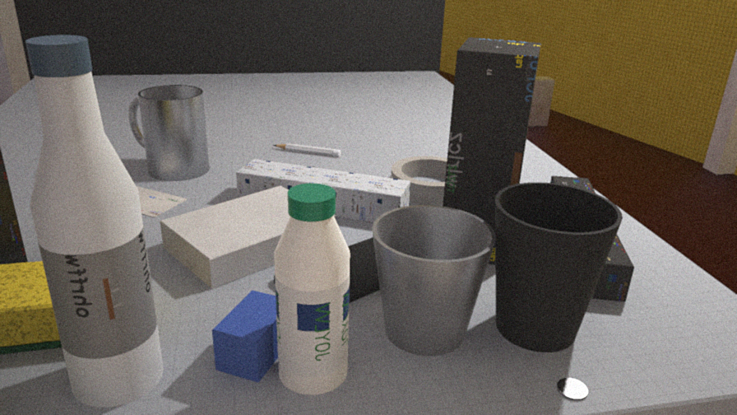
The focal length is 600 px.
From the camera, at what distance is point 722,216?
7.032ft

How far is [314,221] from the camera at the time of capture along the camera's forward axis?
0.37 m

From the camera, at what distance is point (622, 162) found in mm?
2612

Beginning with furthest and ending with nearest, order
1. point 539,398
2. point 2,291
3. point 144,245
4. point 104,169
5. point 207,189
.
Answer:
point 207,189 → point 2,291 → point 539,398 → point 144,245 → point 104,169

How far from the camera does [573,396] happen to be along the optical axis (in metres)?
0.42

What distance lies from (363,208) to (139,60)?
0.79m

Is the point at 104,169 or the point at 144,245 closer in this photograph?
the point at 104,169

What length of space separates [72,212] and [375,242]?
0.20m

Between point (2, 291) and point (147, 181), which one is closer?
point (2, 291)

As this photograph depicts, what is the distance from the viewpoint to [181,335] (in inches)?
18.38

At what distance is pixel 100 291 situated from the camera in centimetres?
36.1

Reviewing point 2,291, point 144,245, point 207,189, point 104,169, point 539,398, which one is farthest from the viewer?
point 207,189

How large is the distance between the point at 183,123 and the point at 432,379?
1.469 ft

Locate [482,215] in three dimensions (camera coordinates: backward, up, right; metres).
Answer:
(-0.562, -0.007, 0.106)

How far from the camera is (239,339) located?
0.41 meters

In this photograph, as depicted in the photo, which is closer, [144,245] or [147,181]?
[144,245]

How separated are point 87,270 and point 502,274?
28.5 cm

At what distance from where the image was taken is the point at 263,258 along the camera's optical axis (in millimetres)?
555

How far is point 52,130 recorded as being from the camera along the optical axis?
1.086 ft

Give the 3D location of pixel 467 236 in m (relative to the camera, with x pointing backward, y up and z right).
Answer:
(-0.475, -0.023, 0.078)

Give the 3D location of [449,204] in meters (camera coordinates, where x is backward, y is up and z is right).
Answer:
(-0.567, 0.003, 0.076)

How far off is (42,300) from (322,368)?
0.21m

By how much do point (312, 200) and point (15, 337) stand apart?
9.94 inches
